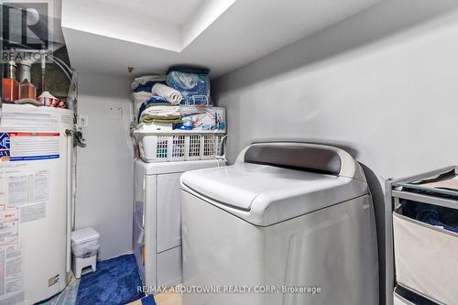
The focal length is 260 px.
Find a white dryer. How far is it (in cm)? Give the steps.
Position in the image: (160, 219)
Edges: (150, 291), (166, 162)
Size in pixels = sqrt((166 - 150)**2 + (291 - 162)**2) = 130 px
True size ~ 84.1 cm
Distance = focal length * true size / size in pixels = 260 * 84.1 / 130 = 168.2 cm
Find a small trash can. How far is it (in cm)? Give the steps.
Position in the image: (84, 250)
Edges: (79, 277), (87, 228)
Size in pixels = sqrt((87 - 79)**2 + (277 - 228)**2) = 50 px
True size ~ 35.7 cm
Distance = focal length * true size / size in pixels = 260 * 35.7 / 50 = 185.6 cm
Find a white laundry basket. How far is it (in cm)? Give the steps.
Position in the image: (180, 146)
Edges: (139, 147), (222, 144)
Size in pixels = sqrt((222 - 139)**2 + (147 - 144)**2) = 83 px
True size ~ 56.1 cm
Distance = focal length * true size / size in pixels = 260 * 56.1 / 83 = 175.7 cm
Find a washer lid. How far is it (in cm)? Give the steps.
Position in the image: (278, 180)
Edges: (183, 188), (363, 175)
Size in pixels = sqrt((363 - 183)**2 + (188 - 175)**2) = 180 px
True size ~ 75.7 cm
Distance = focal length * true size / size in pixels = 260 * 75.7 / 180 = 109.3 cm
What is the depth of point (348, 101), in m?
1.242
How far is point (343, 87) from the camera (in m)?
1.262
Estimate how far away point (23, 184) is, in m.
1.514
